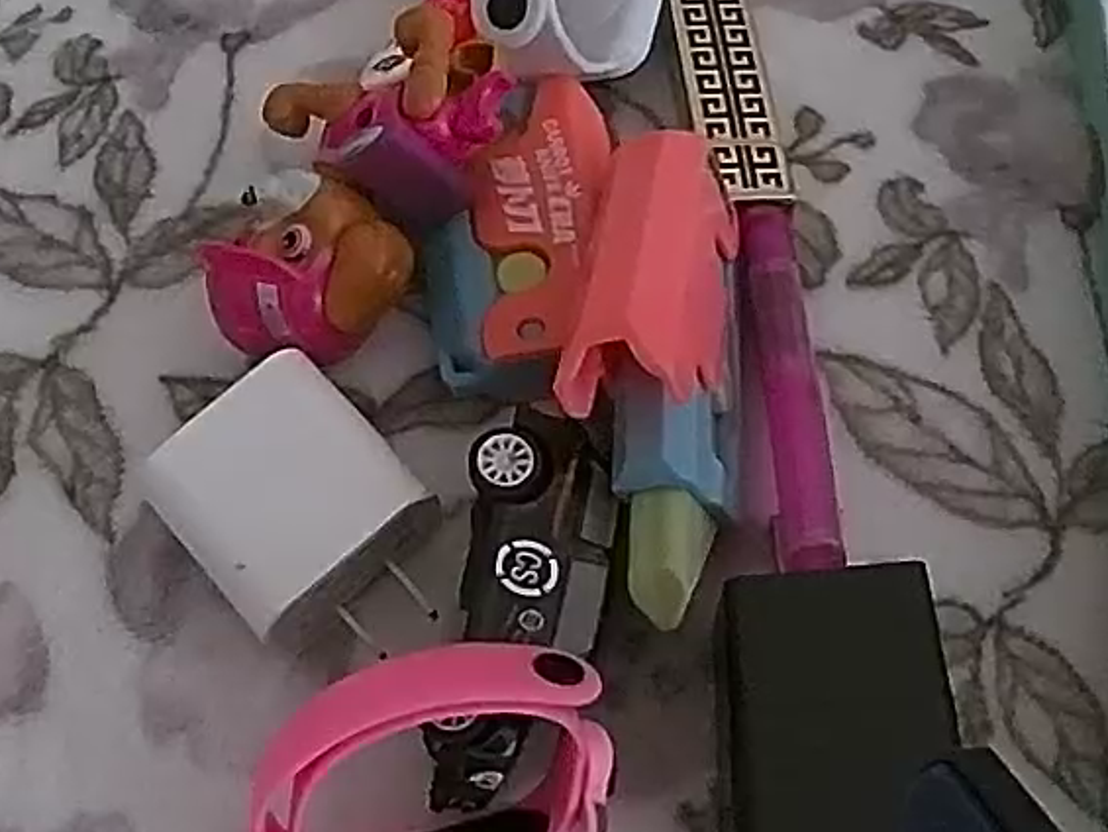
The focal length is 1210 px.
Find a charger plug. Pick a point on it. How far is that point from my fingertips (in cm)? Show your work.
Where the fingertips would meet: pixel (383, 726), depth ~ 13.1 cm
Charger plug: pixel (285, 509), depth ~ 22.3 cm
Forward = object depth - fingertip depth = 22.3 - 13.1 = 9.2 cm
Right of the fingertips ~ -1.8 cm
Down from the fingertips ~ -1.7 cm
Total distance = sqrt(forward**2 + right**2 + down**2) = sqrt(9.2**2 + (-1.8)**2 + (-1.7)**2) = 9.5 cm
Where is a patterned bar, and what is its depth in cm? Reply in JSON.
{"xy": [736, 77], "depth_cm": 26.6}
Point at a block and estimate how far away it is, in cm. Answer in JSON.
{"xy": [834, 715], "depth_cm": 18.9}
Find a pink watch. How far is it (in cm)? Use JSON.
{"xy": [432, 793], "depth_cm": 20.1}
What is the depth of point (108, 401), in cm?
26.9
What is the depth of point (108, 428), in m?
0.27
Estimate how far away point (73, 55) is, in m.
0.32
